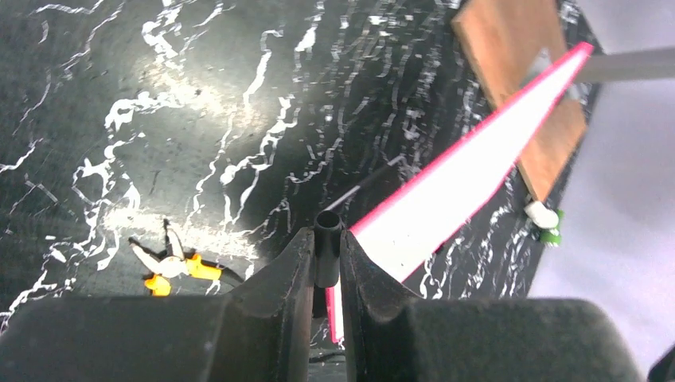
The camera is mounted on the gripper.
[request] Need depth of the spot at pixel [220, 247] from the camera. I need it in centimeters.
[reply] 35.5 centimeters
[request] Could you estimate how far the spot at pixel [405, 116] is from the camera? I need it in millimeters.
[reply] 462 millimeters
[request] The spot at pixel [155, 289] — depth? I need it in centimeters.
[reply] 31.6 centimeters
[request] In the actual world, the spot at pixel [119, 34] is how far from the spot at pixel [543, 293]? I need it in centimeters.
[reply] 92.0 centimeters
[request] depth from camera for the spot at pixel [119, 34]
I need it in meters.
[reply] 0.272 meters
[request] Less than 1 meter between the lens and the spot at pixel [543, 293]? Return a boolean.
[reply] true
